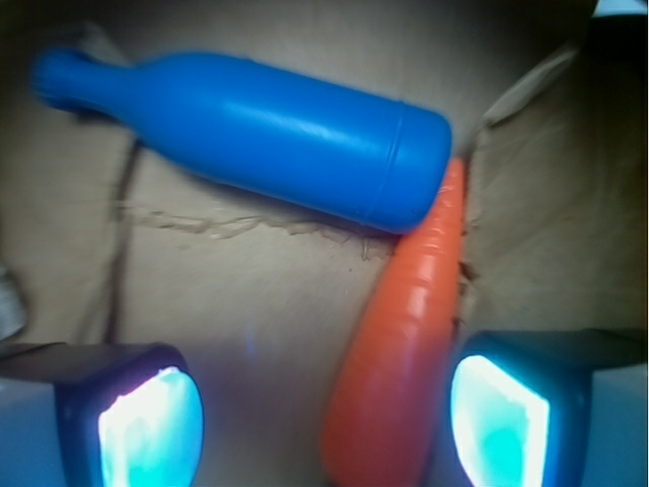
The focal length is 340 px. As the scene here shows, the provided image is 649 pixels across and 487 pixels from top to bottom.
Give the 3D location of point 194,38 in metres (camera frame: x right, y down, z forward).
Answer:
(-0.036, -0.066, 0.101)

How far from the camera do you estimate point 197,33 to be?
3.99 inches

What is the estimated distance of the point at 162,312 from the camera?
102 millimetres

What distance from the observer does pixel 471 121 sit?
0.102 meters

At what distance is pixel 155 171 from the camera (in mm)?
102

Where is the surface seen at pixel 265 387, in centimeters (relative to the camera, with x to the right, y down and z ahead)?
(-1.3, 4.3, 10.3)

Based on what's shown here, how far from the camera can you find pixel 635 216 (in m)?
0.094

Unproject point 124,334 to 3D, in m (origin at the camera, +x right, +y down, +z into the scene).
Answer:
(-0.057, 0.027, 0.102)

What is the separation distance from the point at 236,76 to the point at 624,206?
0.397 feet

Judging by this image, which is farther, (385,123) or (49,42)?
(49,42)

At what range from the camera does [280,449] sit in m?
0.103

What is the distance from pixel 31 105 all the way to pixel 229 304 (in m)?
0.091

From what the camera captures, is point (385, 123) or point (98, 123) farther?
point (98, 123)

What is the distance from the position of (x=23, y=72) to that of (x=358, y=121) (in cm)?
11.1

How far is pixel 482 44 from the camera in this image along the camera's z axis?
10.1 cm

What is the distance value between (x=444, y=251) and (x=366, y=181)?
28 mm

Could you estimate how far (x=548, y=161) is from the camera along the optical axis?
0.098m

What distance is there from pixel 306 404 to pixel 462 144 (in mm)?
95

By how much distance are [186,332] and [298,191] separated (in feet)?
0.185

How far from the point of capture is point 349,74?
10.3cm
